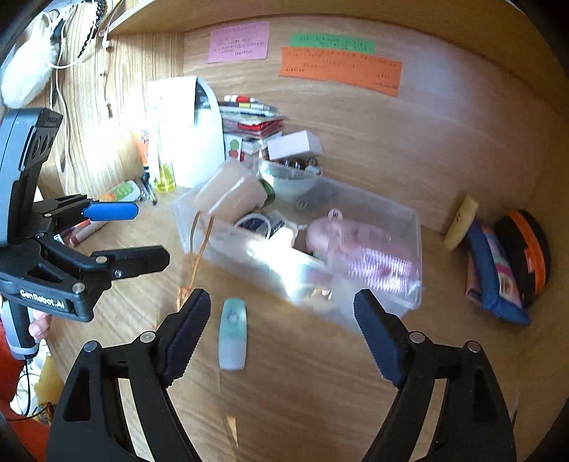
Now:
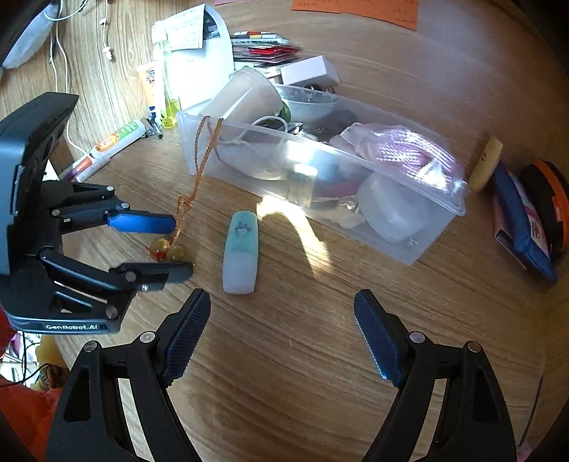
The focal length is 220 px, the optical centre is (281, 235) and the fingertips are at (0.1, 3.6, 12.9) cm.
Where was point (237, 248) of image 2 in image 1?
[229, 334]
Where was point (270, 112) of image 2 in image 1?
[255, 204]
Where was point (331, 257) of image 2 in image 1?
[307, 337]
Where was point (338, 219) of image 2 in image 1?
[313, 305]
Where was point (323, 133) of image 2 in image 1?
[305, 210]
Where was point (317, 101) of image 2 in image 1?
[300, 178]
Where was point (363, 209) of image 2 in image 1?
[334, 297]
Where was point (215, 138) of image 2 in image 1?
[208, 236]
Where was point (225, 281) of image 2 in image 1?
[221, 360]
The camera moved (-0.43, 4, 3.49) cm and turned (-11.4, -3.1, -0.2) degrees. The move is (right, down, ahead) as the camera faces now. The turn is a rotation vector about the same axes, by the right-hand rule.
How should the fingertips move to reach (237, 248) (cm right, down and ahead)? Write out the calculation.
In image 1: (229, 334)
Lens distortion: too large to triangulate
Estimated depth ≈ 15.4 cm
Right of the camera = (x − centre x) × depth / focal length = (237 − 281) × 15.4 / 220 = -3.1 cm
Down from the camera = (y − centre y) × depth / focal length = (248 − 235) × 15.4 / 220 = 0.9 cm
Offset = (right, down, depth) − fingertips = (-3.1, 0.9, 15.4) − (0.1, 3.6, 12.9) = (-3.2, -2.7, 2.5) cm
Is that point where the fingertips would close? no
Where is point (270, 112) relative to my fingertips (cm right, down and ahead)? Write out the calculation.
In image 1: (255, 204)
Lens distortion: too large to triangulate
Estimated depth ≈ 18.9 cm
Right of the camera ≈ -1.1 cm
Down from the camera ≈ -12.0 cm
Offset = (right, down, depth) − fingertips = (-1.1, -12.0, 18.9) − (0.1, 3.6, 12.9) = (-1.2, -15.6, 6.0) cm
Is that point where the fingertips would close? no
